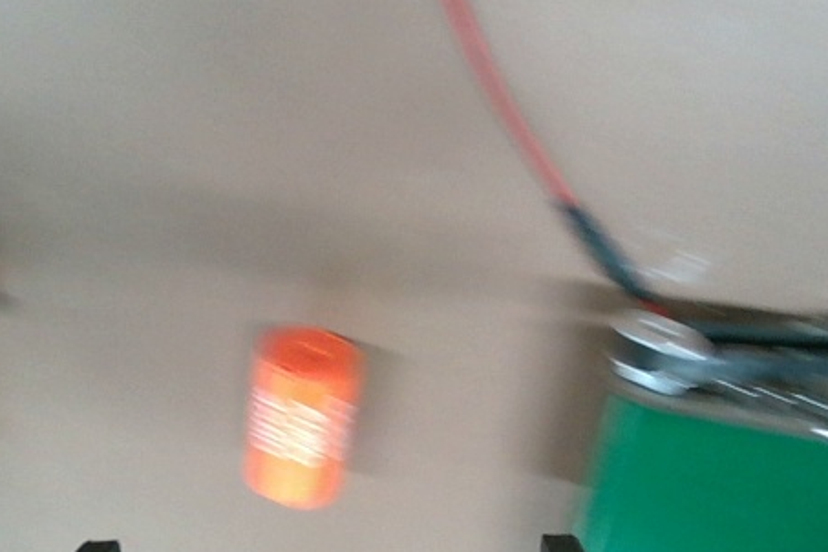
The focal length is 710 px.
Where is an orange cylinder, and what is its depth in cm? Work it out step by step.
Pixel: (307, 370)
Edges: (291, 507), (313, 327)
Size in pixels = √((313 − 291)² + (507 − 327)²) = 181 px
Real size ≈ 9.2 cm
Distance = focal length × real size / size in pixels = 710 × 9.2 / 181 = 36.1 cm
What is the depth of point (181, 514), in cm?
44.1
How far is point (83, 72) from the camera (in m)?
0.330
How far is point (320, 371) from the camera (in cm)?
33.7
